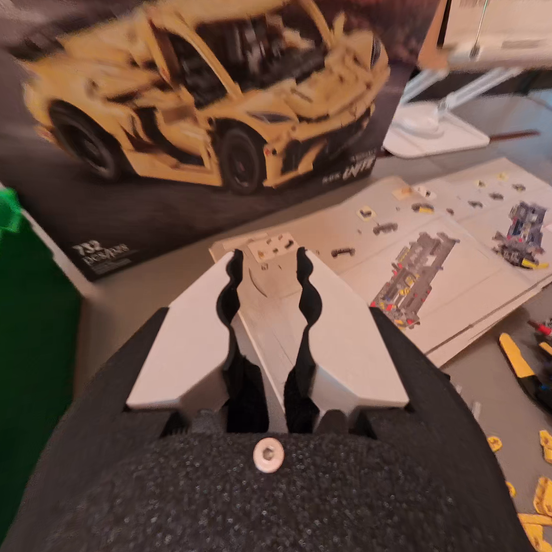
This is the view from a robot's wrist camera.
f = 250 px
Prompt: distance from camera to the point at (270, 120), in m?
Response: The depth is 0.222 m.

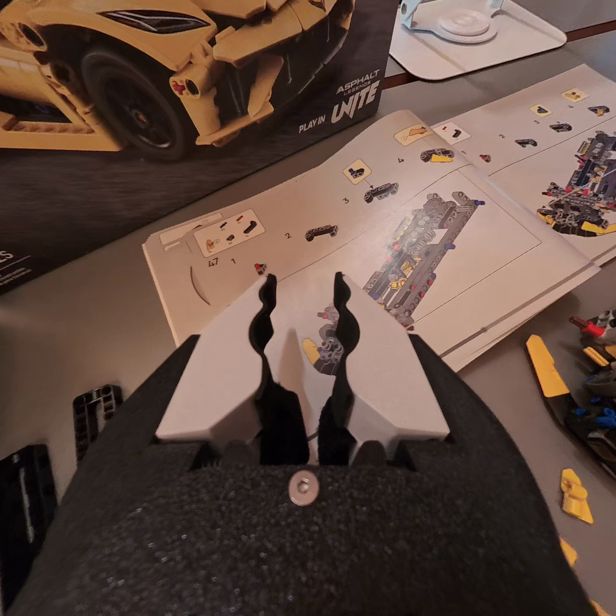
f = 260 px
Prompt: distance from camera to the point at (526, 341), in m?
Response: The depth is 0.171 m.

